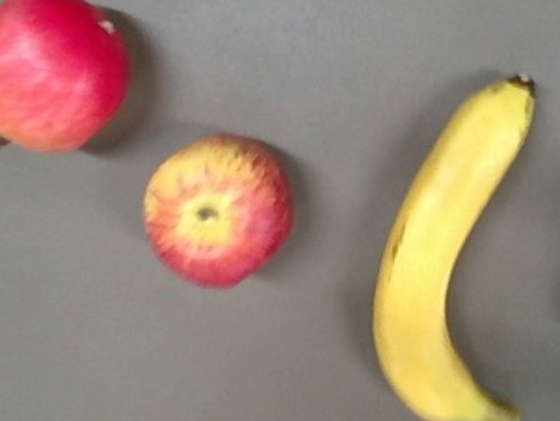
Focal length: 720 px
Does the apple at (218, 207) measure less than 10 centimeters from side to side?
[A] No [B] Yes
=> B
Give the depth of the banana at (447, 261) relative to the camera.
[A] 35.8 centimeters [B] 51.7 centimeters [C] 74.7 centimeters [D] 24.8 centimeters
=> A
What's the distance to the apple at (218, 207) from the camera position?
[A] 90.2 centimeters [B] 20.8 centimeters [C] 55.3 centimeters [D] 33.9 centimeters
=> D
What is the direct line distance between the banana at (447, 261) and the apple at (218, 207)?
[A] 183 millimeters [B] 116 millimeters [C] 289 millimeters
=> B
